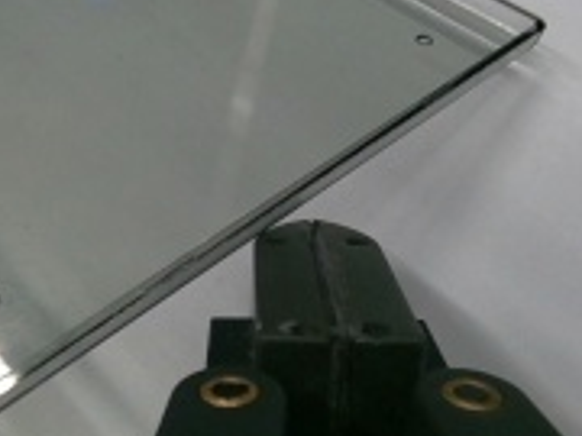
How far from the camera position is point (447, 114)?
0.14m

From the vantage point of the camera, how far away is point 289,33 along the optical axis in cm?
15.4

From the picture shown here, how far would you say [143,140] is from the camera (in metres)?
0.14

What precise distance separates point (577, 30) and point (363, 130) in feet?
0.16

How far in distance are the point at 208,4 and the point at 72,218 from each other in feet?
0.20

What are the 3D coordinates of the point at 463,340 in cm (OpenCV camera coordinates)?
(2.7, 2.0, 11.5)

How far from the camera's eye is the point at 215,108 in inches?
5.69

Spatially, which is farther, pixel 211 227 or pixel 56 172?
pixel 56 172

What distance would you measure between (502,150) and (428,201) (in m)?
0.02

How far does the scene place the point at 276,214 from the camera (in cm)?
11.3

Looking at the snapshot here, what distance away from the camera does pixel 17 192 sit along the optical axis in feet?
0.45

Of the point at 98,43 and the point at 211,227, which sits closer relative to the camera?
the point at 211,227

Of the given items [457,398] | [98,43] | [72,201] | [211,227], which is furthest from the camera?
[98,43]

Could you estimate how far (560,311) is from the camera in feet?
0.38

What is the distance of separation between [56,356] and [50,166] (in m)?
0.04

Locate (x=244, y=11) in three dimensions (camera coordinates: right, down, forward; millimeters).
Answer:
(-11, -47, 159)

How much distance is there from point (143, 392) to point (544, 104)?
0.09 metres

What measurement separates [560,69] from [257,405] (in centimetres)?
10.5

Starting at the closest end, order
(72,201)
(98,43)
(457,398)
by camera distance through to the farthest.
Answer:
(457,398) < (72,201) < (98,43)

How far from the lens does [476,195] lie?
129 mm

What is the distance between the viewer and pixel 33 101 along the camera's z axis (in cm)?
15.0

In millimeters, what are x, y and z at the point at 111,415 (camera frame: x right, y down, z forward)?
(-29, 32, 112)

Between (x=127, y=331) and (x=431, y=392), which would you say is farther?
(x=127, y=331)
